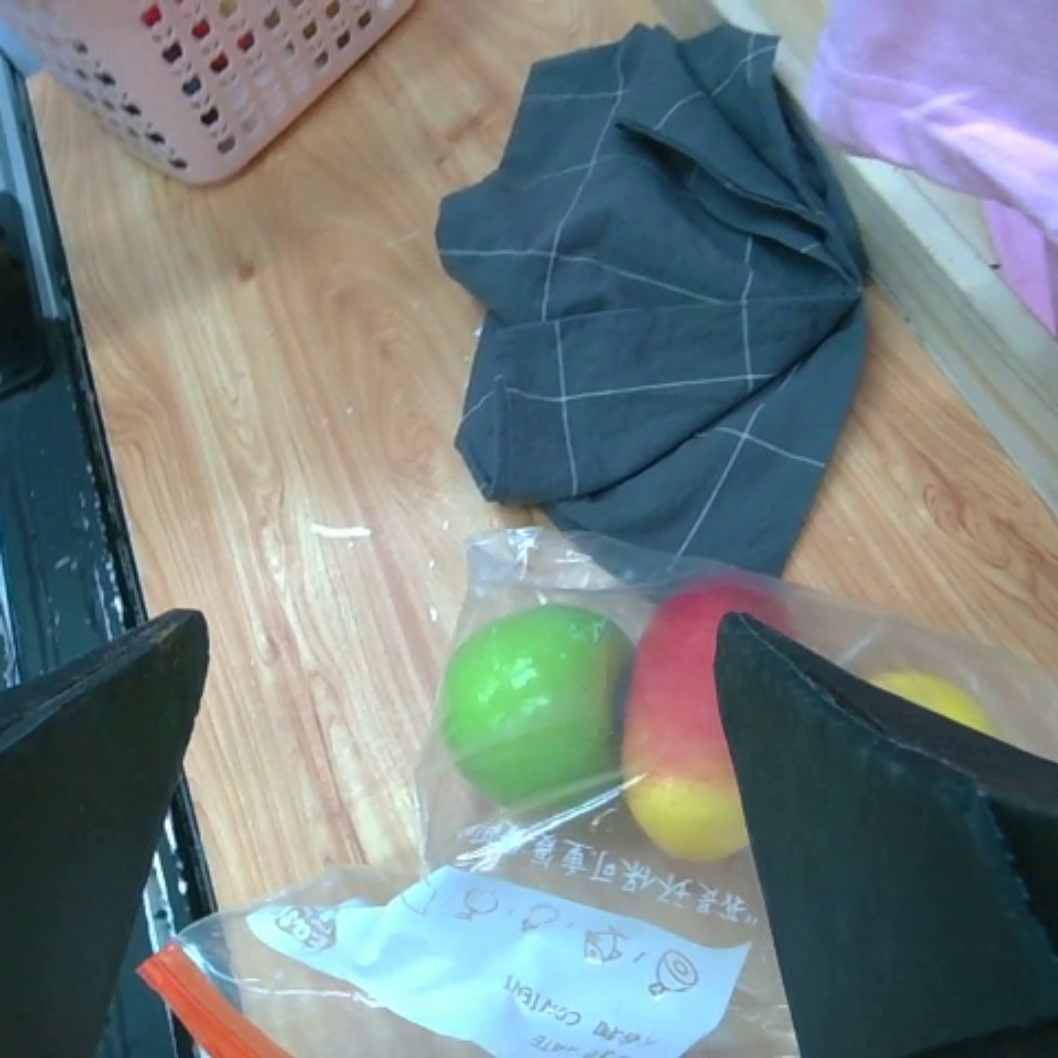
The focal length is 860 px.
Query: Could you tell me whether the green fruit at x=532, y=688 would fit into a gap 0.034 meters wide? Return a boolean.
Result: False
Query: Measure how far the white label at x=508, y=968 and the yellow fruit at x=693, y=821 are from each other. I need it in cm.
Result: 7.3 centimeters
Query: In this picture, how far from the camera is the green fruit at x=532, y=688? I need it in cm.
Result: 30.0 centimeters
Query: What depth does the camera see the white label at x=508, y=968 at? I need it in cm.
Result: 22.3 centimeters
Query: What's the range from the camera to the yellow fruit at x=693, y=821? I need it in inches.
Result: 10.3 inches
